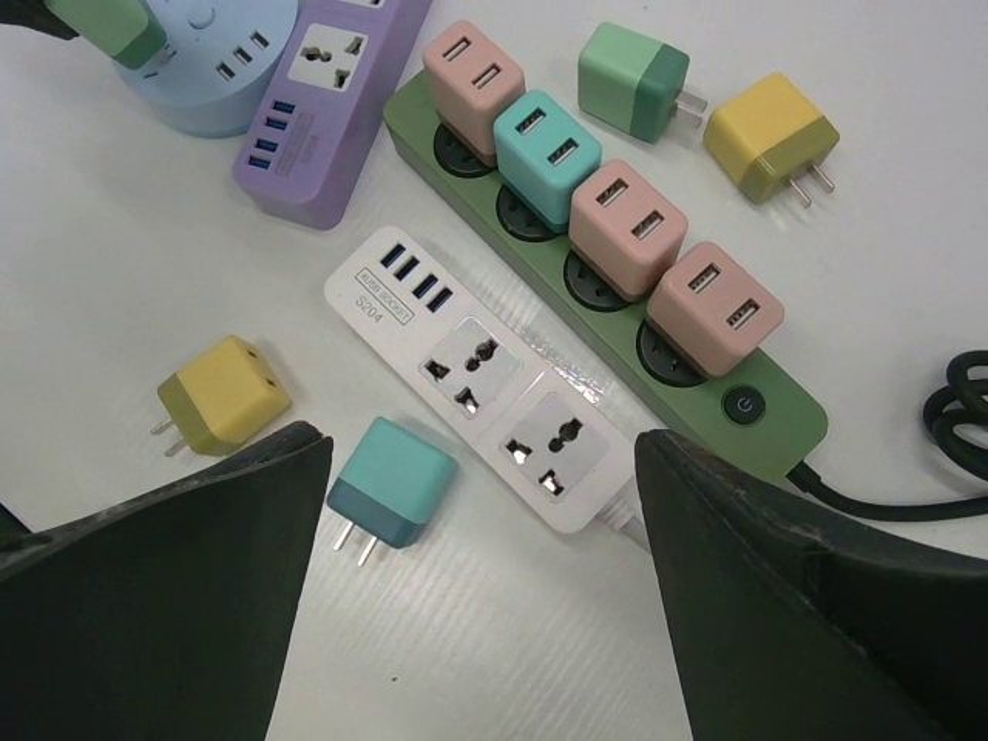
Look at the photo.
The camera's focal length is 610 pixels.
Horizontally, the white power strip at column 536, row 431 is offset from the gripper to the right.
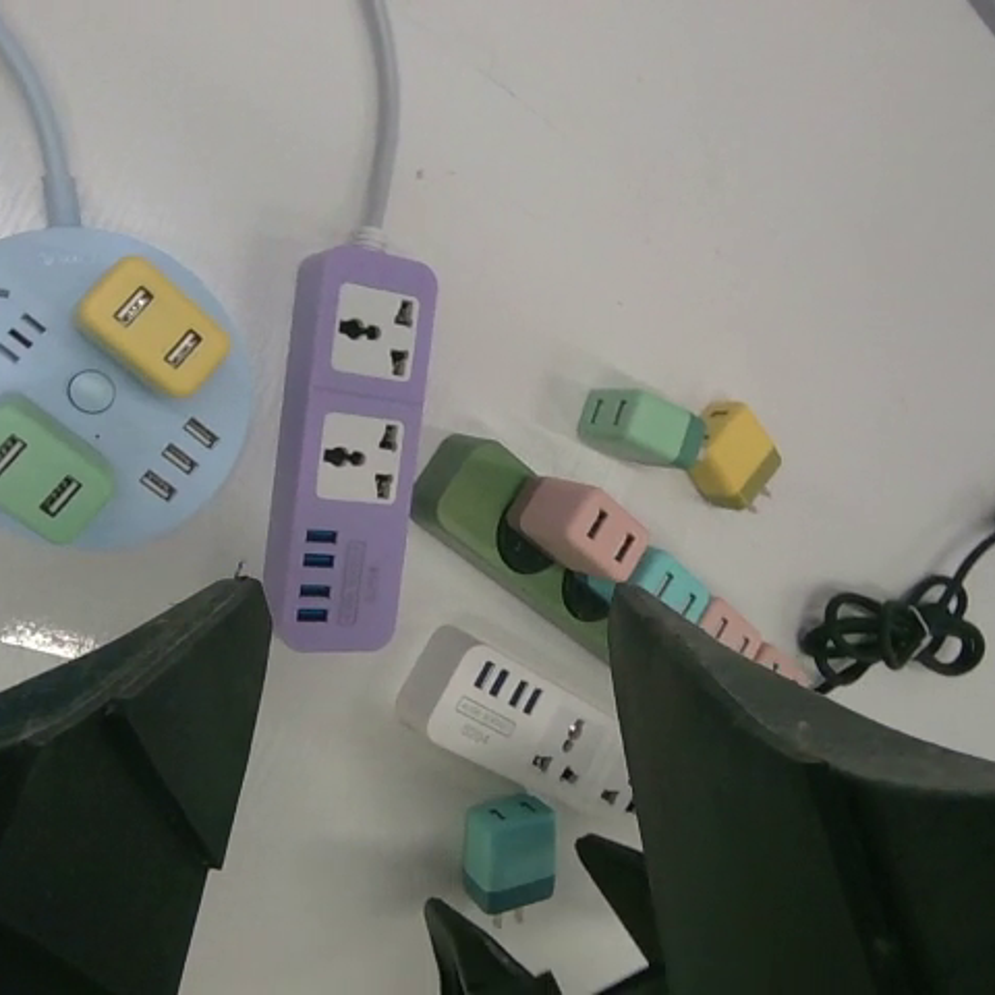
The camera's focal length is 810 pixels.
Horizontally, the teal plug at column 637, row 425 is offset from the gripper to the right.
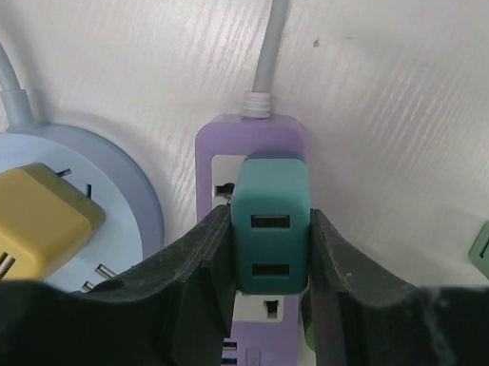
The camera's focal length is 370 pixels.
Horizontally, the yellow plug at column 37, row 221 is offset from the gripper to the left.
